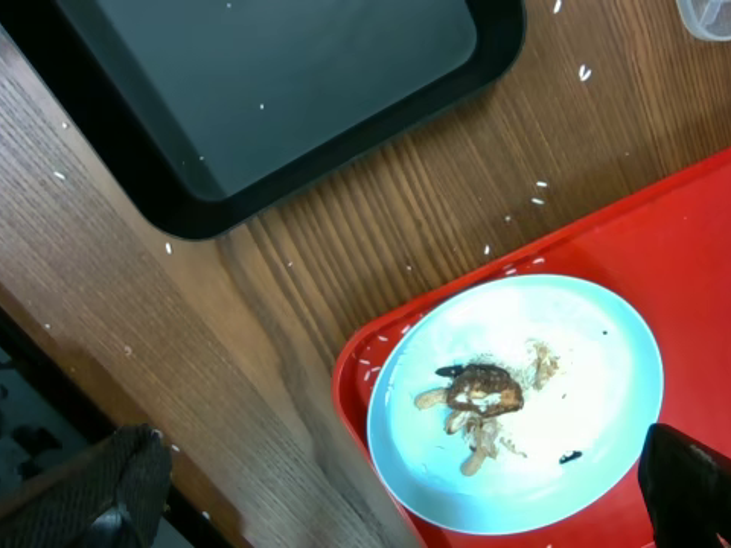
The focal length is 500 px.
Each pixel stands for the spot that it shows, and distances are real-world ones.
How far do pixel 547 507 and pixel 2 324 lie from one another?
0.346 meters

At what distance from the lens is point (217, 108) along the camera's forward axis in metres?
0.248

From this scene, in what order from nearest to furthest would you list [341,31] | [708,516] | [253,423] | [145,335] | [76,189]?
[708,516], [341,31], [76,189], [145,335], [253,423]

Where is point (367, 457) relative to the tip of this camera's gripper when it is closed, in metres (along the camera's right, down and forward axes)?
(-0.005, 0.087, 0.230)

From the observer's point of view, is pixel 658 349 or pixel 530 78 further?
pixel 658 349

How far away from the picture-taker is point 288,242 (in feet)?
0.900

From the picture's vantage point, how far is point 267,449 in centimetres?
32.0

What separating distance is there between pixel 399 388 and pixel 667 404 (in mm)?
189

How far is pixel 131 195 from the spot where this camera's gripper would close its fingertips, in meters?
0.182

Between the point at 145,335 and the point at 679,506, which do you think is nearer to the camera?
the point at 679,506

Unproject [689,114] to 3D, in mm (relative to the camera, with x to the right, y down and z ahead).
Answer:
(180, -89, 260)

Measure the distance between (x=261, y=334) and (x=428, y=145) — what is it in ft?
0.468

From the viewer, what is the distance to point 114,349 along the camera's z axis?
0.955 ft

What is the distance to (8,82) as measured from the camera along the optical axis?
0.243m

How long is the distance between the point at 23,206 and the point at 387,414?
0.225 metres

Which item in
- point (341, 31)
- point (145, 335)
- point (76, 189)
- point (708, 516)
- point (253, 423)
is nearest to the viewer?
point (708, 516)

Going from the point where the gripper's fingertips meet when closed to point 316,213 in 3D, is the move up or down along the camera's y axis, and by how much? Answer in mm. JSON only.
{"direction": "up", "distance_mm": 66}

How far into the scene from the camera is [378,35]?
239 mm

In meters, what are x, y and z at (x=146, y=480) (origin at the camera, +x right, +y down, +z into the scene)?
(-0.039, 0.037, 0.092)

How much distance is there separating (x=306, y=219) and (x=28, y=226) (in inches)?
5.56

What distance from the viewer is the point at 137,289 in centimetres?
28.0

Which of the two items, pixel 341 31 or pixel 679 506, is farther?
pixel 341 31

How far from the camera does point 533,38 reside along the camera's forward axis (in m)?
0.244

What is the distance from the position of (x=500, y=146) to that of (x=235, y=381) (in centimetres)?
20.4

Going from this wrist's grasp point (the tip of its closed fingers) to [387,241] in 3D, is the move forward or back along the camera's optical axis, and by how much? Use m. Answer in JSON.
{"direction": "forward", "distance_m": 0.181}

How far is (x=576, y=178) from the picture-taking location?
26.9 cm

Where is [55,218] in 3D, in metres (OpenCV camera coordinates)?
(-0.158, -0.028, 0.265)
